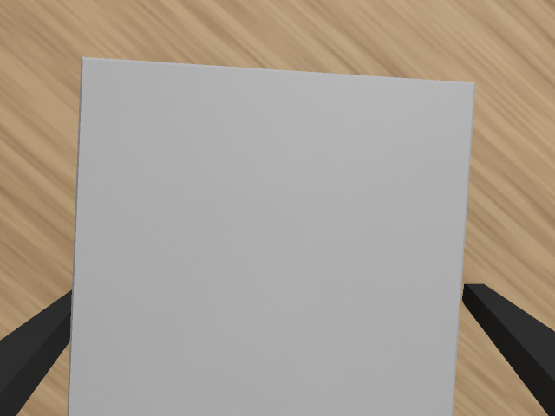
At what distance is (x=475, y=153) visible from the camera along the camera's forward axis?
5.51 inches

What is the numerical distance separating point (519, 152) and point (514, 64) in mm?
29

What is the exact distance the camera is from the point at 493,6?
13.9cm

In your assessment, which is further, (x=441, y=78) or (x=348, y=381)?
(x=441, y=78)

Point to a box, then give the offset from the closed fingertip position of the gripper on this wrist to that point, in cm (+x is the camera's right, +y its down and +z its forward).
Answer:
[266,242], offset (-0.3, -1.7, -1.7)

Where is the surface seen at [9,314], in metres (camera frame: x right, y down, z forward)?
(-0.086, 0.034, 0.136)

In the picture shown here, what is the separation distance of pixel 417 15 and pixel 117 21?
0.096m

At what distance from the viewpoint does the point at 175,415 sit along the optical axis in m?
0.108

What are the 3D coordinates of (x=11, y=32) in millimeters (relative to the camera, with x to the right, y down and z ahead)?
(-84, -55, 133)

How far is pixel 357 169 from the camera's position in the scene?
108 millimetres

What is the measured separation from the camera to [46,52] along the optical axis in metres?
0.134

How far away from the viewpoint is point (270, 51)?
0.136 meters

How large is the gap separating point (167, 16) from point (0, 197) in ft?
0.257

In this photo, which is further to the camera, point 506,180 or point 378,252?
point 506,180

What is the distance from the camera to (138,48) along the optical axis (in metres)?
0.135

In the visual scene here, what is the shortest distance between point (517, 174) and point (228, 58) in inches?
4.03

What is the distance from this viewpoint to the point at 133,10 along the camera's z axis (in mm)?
134
